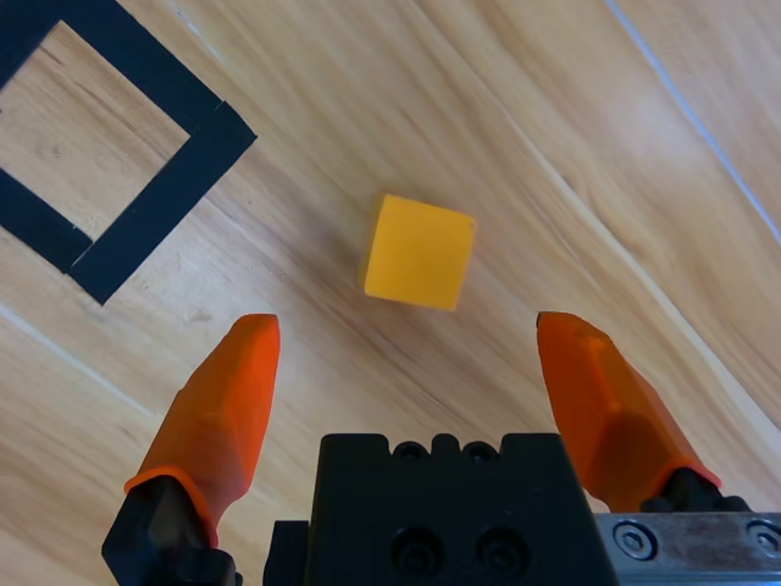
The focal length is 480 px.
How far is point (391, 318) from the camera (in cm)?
23.3
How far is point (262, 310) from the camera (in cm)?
22.3
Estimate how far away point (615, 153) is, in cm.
23.0
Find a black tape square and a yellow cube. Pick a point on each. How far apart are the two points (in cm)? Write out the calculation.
Black tape square: at (160, 202), depth ≈ 20.6 cm
Yellow cube: at (421, 253), depth ≈ 18.6 cm
Offset across the image ≈ 11.4 cm
Depth offset = 20.6 − 18.6 = 2.0 cm
Straight-line distance = √(offset across the image² + depth offset²) = √(11.4² + 2.0²) = 11.6 cm
